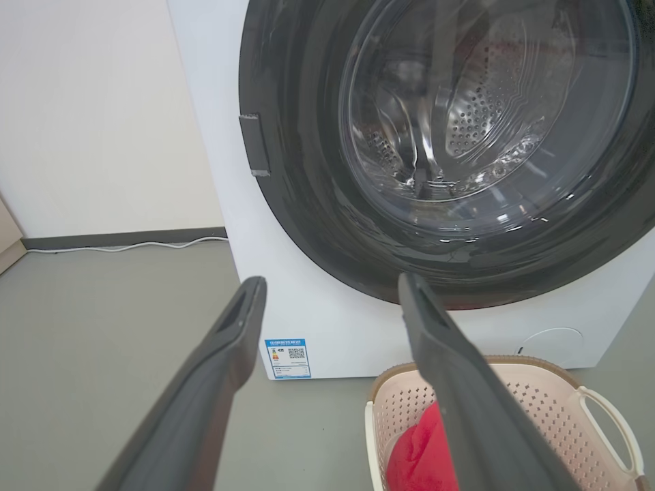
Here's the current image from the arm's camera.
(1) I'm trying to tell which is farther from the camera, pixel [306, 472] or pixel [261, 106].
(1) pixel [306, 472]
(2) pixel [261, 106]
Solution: 1
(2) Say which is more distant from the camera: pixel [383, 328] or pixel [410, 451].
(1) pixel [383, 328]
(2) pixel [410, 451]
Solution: 1
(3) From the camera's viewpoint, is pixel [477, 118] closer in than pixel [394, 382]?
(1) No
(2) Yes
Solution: 2
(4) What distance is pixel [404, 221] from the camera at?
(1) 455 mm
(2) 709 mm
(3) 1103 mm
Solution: 1
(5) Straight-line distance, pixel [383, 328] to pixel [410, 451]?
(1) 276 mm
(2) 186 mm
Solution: 2
